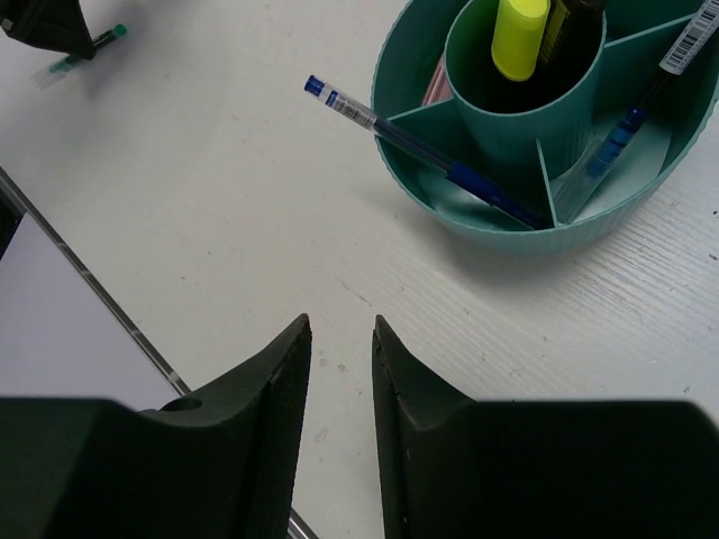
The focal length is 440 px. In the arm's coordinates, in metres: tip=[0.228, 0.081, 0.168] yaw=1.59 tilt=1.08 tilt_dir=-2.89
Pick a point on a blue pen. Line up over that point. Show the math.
Blue pen: at (461, 174)
Where the gripper would land: (442, 332)
Error right in the picture ≈ 0.027 m
Error up in the picture ≈ 0.080 m
Picture right, in the arm's axes = (cos(yaw), sin(yaw)) = (cos(1.59), sin(1.59)) = (-0.019, 1.000)
Picture up, in the arm's axes = (-sin(yaw), cos(yaw)) = (-1.000, -0.019)
Move = error right × picture right + error up × picture up = 0.027 × (-0.019, 1.000) + 0.080 × (-1.000, -0.019) = (-0.081, 0.025) m
Goal = tip + move = (0.228, 0.081) + (-0.081, 0.025) = (0.147, 0.106) m
Length of the move = √((-0.081)² + 0.025²) = 0.085 m
Lined up before the move (within 0.02 m)? 0.085 ≥ 0.02, so no
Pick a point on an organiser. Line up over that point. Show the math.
Organiser: at (682, 115)
Where the gripper would land: (442, 332)
Error right in the picture ≈ 0.129 m
Error up in the picture ≈ 0.104 m
Picture right, in the arm's axes = (cos(yaw), sin(yaw)) = (cos(1.59), sin(1.59)) = (-0.019, 1.000)
Picture up, in the arm's axes = (-sin(yaw), cos(yaw)) = (-1.000, -0.019)
Move = error right × picture right + error up × picture up = 0.129 × (-0.019, 1.000) + 0.104 × (-1.000, -0.019) = (-0.106, 0.127) m
Goal = tip + move = (0.228, 0.081) + (-0.106, 0.127) = (0.122, 0.208) m
Length of the move = √((-0.106)² + 0.127²) = 0.165 m
Lined up before the move (within 0.02 m)? 0.165 ≥ 0.02, so no
